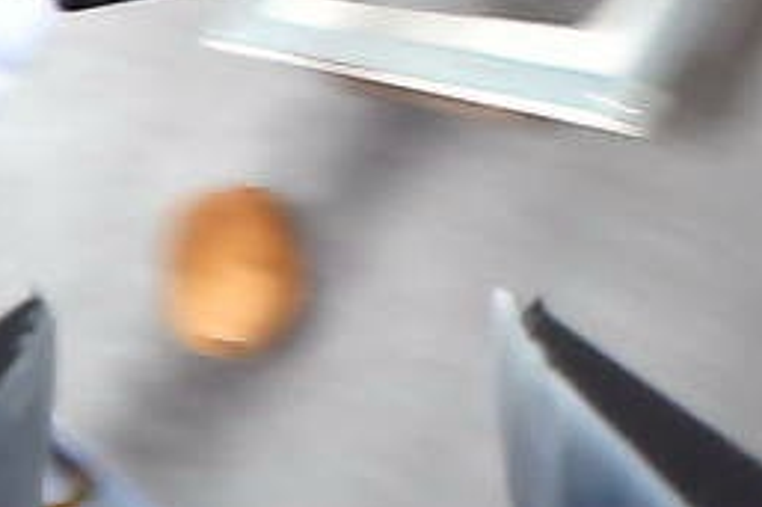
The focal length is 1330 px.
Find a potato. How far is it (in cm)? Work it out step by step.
Pixel: (235, 268)
Opposite edges: (235, 185), (235, 357)
Size in the image = 357 - 185 = 172 px
Real size: about 8.1 cm
Distance from the camera = focal length * real size / size in the image = 1330 * 8.1 / 172 = 62.6 cm
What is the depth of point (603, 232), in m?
0.53
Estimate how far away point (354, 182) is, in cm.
64.8
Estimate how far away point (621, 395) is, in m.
0.11
